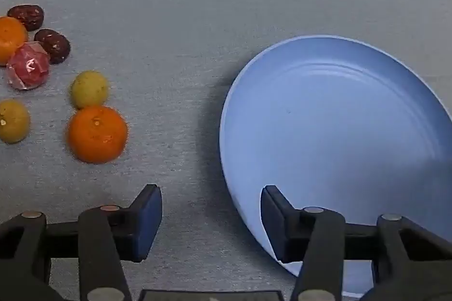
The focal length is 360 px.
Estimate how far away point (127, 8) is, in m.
0.300
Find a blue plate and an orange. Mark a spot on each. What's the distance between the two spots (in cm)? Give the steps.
Blue plate: at (329, 120), depth ≈ 26.3 cm
Orange: at (96, 135), depth ≈ 20.8 cm
Difference in the image plane ≈ 15.8 cm
Depth difference = 26.3 - 20.8 = 5.5 cm
Straight-line distance = √(difference in the image plane² + depth difference²) = √(15.8² + 5.5²) = 16.7 cm
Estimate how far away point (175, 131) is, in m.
0.244
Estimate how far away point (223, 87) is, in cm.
26.9
